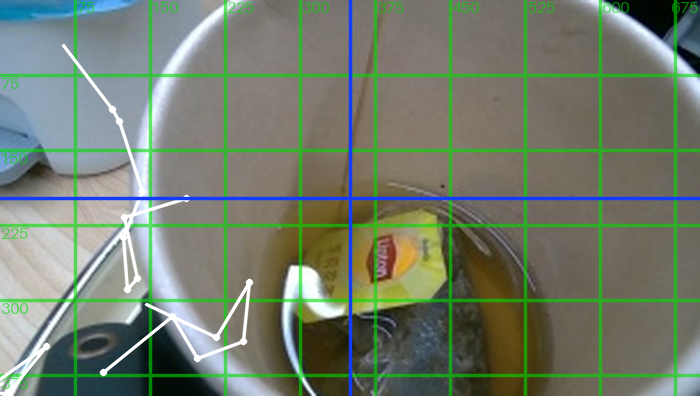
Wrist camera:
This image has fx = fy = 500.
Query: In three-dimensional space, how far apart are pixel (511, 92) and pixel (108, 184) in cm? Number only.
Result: 31.6
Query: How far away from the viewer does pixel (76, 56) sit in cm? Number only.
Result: 28.2
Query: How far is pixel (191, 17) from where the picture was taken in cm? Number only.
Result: 35.4
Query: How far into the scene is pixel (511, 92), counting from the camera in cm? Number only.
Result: 11.0
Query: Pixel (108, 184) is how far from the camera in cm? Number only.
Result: 35.1
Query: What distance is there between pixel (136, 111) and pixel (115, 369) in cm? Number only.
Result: 30.8
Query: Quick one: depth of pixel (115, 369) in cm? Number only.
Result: 6.3
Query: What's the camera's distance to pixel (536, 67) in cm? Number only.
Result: 9.9
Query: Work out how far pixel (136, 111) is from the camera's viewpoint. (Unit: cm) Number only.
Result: 33.8
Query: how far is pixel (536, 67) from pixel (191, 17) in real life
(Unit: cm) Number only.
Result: 31.3
